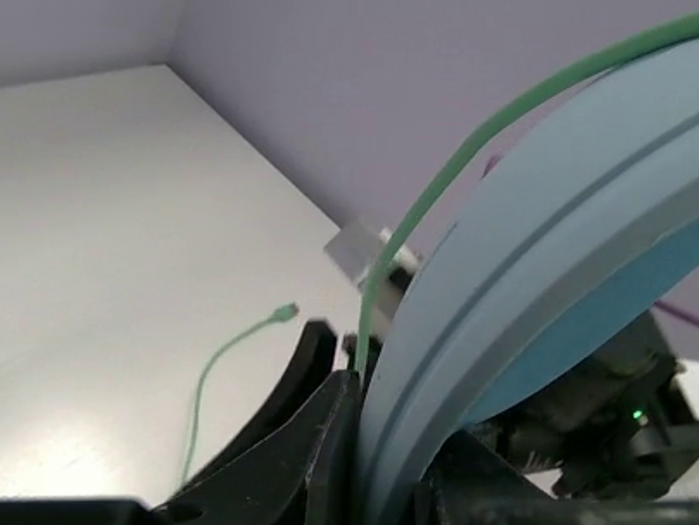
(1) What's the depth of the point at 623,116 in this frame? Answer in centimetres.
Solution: 8.2 cm.
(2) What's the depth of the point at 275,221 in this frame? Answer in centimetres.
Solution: 87.4 cm.
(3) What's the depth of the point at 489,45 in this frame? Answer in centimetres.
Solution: 75.0 cm.
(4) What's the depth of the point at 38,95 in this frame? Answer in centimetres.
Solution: 83.6 cm.
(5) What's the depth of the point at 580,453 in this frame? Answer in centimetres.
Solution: 35.0 cm.
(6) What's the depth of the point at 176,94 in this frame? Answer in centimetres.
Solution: 96.7 cm.
